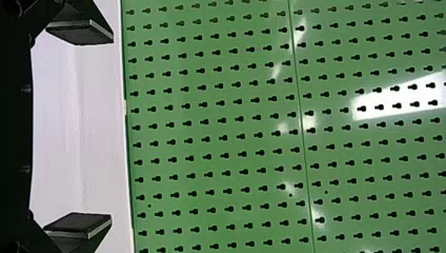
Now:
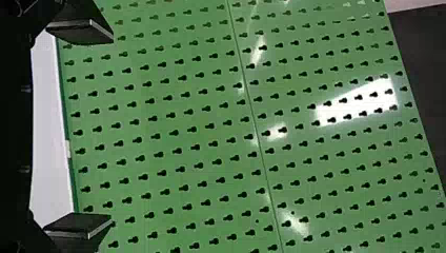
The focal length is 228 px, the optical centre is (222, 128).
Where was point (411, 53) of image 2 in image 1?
out of view
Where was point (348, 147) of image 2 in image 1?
[393, 136]
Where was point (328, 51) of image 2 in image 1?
[387, 35]
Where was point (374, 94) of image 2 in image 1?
[432, 85]
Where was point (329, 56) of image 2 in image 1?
[387, 40]
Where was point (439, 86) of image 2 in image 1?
out of view
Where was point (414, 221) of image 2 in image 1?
out of view
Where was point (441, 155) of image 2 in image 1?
out of view
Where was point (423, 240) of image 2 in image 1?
out of view
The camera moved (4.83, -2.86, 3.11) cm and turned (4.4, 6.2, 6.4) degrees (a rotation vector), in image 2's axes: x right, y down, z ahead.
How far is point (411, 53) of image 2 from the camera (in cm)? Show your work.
In image 1: out of view, so can't triangulate
Estimated depth ≈ 74.7 cm
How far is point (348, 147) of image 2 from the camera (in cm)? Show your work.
In image 1: (393, 136)
Lens distortion: small
With the camera's turn undone = (393, 136) rotated by (-4.4, -6.2, -6.4) degrees = (358, 136)
Parallax in y = 136 − 147 = -11 px
Pixels from centre = 136 − 128 = 8 px
Depth = (focal length × move down − pixels from centre × move ahead) ÷ parallax = (228 × (-2.86) − 8 × 3.11) ÷ (-11) = (-652.08 − 24.88) ÷ (-11) = -676.96 ÷ (-11) = 61.5 cm
